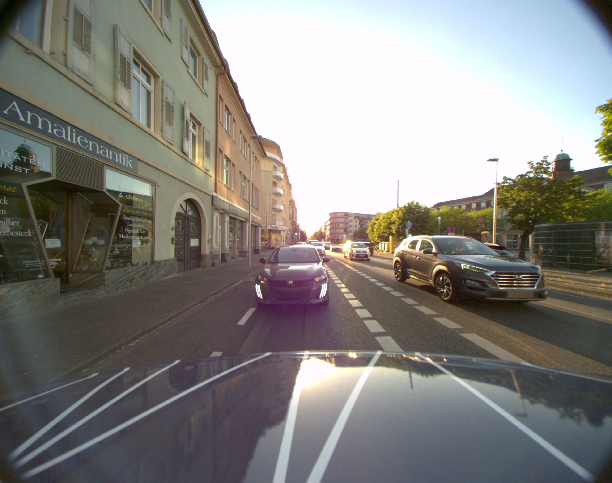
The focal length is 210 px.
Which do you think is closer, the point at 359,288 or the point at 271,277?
the point at 271,277

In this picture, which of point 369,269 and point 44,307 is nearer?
point 44,307

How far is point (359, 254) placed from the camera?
16868mm

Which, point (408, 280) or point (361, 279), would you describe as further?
point (361, 279)

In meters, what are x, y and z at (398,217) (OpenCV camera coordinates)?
(12.58, -3.64, 29.51)

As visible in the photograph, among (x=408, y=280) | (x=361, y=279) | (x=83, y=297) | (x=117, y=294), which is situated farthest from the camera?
(x=361, y=279)

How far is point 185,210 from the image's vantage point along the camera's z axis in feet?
31.6

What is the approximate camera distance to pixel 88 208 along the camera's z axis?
5.74 m

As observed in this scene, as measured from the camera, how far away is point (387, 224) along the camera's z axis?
113ft

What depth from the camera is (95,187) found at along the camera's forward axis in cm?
524

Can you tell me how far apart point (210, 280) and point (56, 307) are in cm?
429

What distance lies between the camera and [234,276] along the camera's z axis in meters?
9.64

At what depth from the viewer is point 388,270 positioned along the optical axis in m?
11.7

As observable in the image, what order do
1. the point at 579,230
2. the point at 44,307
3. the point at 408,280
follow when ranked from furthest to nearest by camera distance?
the point at 579,230 > the point at 408,280 > the point at 44,307

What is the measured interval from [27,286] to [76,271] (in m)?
1.34

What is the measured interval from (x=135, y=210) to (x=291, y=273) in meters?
6.05

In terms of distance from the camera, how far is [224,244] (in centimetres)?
1326

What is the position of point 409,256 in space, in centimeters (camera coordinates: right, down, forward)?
(338, 43, 709)

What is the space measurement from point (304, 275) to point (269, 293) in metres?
0.88

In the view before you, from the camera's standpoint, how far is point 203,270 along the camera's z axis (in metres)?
10.7

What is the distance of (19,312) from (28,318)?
0.22m

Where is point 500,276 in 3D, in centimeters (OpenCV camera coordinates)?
(390, 66, 434)

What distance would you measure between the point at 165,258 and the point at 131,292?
189 centimetres
